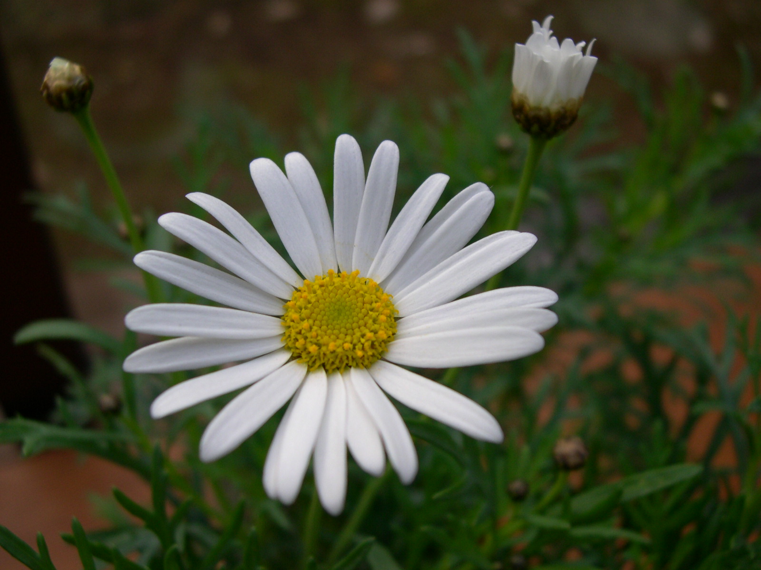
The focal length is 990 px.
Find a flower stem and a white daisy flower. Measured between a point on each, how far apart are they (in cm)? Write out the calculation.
Flower stem: at (116, 193), depth ≈ 13.1 cm
White daisy flower: at (337, 317), depth ≈ 13.0 cm
Offset across the image ≈ 3.4 cm
Depth offset = 13.1 - 13.0 = 0.1 cm
Straight-line distance = sqrt(offset across the image^2 + depth offset^2) = sqrt(3.4^2 + 0.1^2) = 3.4 cm
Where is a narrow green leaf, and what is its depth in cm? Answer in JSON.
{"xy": [66, 334], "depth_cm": 15.2}
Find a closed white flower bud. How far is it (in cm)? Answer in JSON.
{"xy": [549, 81], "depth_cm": 12.6}
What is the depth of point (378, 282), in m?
0.136
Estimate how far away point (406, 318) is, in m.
0.132
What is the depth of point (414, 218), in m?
0.129
